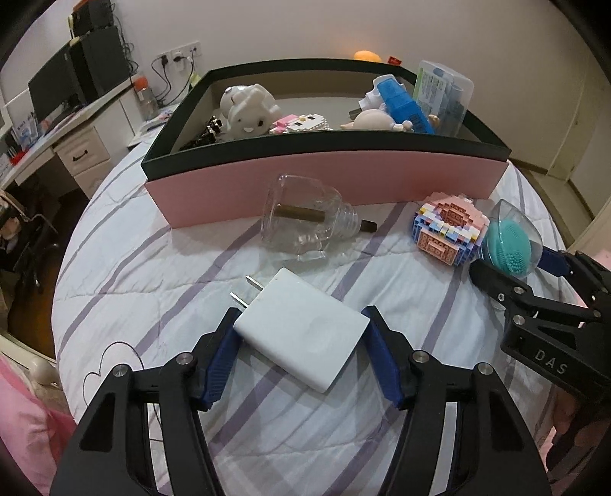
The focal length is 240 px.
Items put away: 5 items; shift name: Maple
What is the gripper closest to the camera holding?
A white charger plug
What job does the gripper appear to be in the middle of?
It seems to be picking up small items from the table, likely to tidy them into the box.
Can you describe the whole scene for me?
A round table with a white, striped quilted cover holds a pink box with a dark green rim, filled with small items. Two black grippers reach in from the bottom and the right, with a clear bottle and a colorful block toy lying near the box. A desk with a monitor and drawers stands in the background on the left.
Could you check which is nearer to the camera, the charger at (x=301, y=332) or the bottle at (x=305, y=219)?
the charger
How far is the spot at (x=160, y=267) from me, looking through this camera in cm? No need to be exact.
13 cm
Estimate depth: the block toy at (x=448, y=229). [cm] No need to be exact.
12 cm
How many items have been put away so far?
5 items
